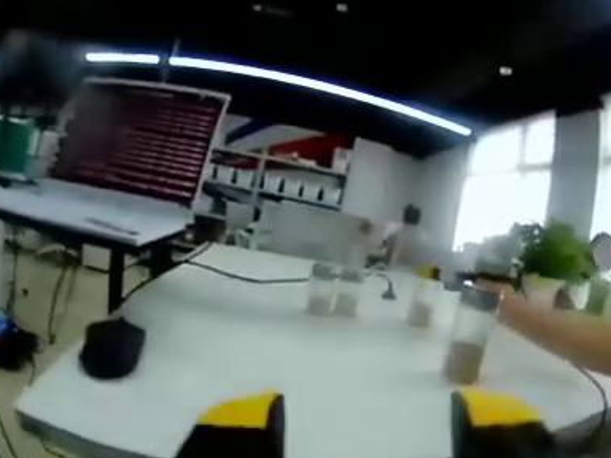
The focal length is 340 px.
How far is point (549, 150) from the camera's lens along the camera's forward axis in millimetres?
2798

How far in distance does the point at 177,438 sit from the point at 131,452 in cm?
3.9

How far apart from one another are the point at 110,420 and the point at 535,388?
1.558ft

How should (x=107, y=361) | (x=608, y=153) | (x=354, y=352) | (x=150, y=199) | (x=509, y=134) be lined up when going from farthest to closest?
(x=509, y=134)
(x=608, y=153)
(x=150, y=199)
(x=354, y=352)
(x=107, y=361)

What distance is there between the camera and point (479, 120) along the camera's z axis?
403.2 cm

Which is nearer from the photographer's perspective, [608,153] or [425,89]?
[608,153]

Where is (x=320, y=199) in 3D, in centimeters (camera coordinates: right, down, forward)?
(24.1, -48.0, 541.1)

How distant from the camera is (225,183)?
17.387ft

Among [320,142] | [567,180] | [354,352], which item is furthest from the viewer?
[320,142]

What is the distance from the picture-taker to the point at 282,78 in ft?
12.41

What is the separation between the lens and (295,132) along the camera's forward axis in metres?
5.52

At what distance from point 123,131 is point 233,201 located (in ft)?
15.75

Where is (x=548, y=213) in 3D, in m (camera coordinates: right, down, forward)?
(2.395, -0.188, 2.671)

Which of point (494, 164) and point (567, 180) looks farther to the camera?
point (494, 164)

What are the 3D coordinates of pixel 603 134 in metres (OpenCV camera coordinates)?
(2.667, -0.956, 2.038)

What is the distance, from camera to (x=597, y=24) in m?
1.48

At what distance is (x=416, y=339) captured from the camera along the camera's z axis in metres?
0.52

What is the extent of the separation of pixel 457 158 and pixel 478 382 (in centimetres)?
500.4

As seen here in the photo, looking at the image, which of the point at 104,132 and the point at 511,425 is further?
the point at 104,132

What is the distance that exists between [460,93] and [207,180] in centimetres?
399.0

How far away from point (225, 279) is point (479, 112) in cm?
434.8

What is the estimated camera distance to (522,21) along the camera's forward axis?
77.67 inches

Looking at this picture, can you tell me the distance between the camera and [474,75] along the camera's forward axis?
3.11 m
